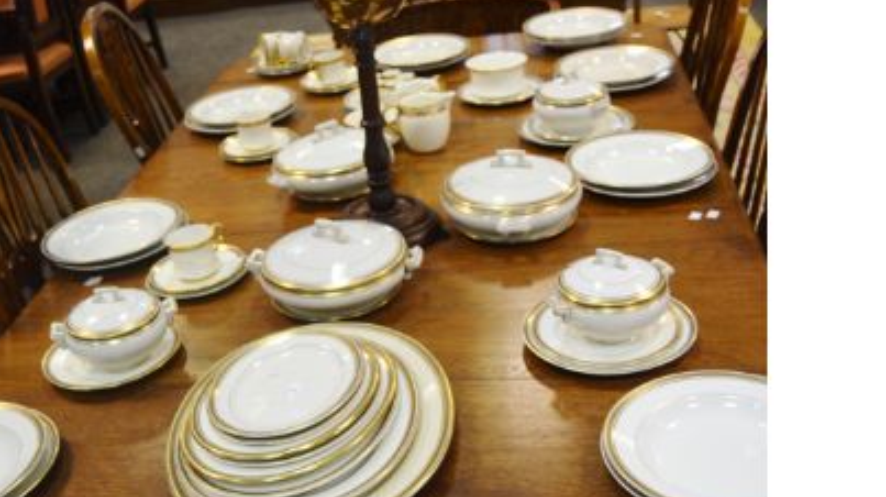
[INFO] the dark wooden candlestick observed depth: 1.95 metres
